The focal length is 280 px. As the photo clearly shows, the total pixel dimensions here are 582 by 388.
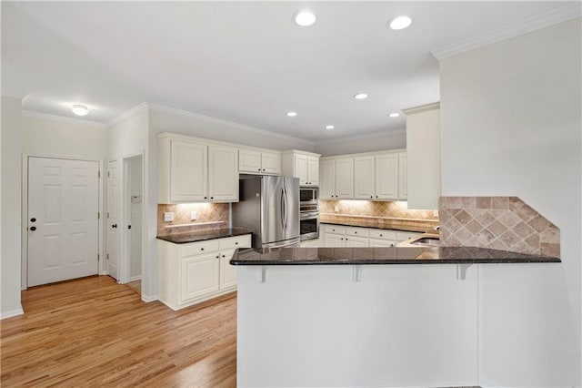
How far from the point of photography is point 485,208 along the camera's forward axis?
207cm

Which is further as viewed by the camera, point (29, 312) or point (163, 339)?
point (29, 312)

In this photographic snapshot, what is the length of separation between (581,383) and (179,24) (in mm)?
3559

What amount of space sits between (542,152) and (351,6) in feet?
5.22

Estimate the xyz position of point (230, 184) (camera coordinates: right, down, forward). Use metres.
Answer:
(-0.94, -0.15, 4.31)

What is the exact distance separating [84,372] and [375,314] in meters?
2.37

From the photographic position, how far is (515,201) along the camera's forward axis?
1954 mm

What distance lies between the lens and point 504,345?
192cm

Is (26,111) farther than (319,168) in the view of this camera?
No

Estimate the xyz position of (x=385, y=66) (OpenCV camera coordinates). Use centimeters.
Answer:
(88, -119, 258)

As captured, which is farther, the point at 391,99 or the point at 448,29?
the point at 391,99

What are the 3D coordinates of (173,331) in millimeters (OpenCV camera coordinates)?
(-1243, 1455, 2924)

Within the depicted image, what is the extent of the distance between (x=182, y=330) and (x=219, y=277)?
3.19ft

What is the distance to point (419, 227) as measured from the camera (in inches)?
191

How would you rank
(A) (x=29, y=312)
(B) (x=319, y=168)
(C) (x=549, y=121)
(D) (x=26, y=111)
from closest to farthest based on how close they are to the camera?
(C) (x=549, y=121) < (A) (x=29, y=312) < (D) (x=26, y=111) < (B) (x=319, y=168)

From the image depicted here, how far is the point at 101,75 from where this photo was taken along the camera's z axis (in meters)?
2.80

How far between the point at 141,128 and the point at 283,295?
325 cm

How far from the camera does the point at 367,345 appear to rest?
194 centimetres

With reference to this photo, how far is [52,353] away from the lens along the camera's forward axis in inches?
98.7

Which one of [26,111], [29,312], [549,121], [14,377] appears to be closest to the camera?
[549,121]

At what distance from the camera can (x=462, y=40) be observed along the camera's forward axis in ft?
6.89

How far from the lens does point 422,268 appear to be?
6.42ft

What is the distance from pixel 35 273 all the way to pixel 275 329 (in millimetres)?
4421
